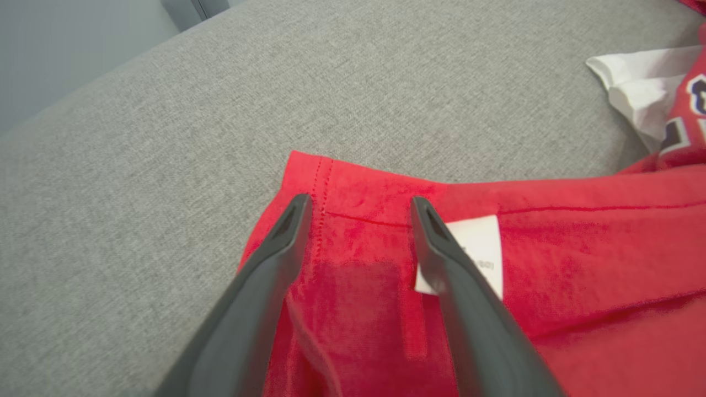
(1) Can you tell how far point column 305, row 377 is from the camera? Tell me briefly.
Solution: Point column 305, row 377 is at a depth of 3.5 inches.
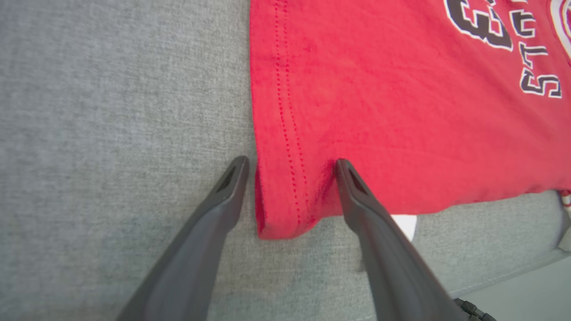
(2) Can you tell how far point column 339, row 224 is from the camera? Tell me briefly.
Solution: Point column 339, row 224 is at a depth of 4.1 inches.
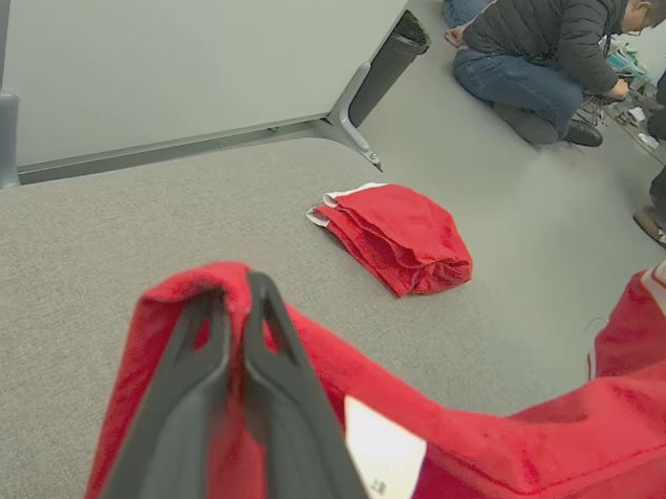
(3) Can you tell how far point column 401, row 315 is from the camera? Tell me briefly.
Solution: Point column 401, row 315 is at a depth of 22.7 inches.
